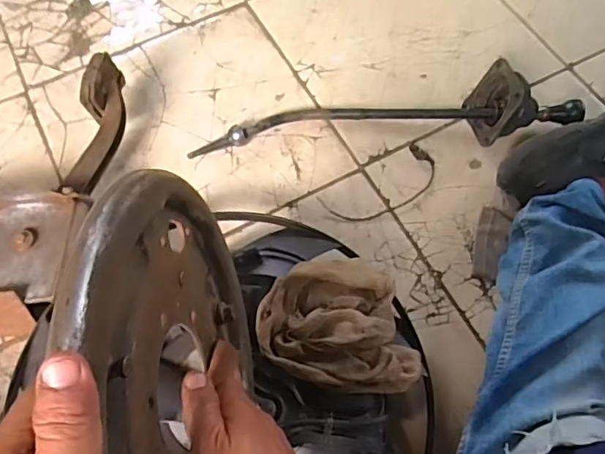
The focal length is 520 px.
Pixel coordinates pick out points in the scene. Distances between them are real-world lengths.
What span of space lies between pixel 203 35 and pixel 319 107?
0.784 ft

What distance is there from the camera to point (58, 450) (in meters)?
0.204

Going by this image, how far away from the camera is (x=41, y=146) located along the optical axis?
2.633 feet

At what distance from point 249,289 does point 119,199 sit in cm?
34.2

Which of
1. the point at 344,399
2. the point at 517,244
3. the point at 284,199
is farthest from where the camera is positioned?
the point at 284,199

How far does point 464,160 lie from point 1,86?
73.4cm

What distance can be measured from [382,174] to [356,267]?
0.754 ft

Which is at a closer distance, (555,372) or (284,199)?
(555,372)

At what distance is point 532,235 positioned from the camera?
0.632 m

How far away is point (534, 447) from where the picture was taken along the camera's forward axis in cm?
42.0

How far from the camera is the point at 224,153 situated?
0.787 metres

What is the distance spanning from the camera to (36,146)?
80.3 centimetres

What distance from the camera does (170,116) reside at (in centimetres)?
81.8

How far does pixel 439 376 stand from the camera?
0.652m

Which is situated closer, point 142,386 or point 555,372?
point 142,386

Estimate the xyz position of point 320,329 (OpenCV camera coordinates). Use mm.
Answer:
(19, 106, 544)

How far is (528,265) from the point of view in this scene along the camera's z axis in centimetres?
61.9

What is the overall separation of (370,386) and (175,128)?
1.614 feet

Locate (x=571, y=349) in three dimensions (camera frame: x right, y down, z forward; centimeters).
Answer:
(28.0, 12.8, 53.4)

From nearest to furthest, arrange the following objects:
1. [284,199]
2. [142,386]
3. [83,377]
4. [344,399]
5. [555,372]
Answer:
1. [83,377]
2. [142,386]
3. [555,372]
4. [344,399]
5. [284,199]

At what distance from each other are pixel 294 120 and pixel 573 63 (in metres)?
0.454

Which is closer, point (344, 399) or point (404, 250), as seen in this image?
point (344, 399)

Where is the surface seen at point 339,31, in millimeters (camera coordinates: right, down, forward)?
(61, -323, 865)
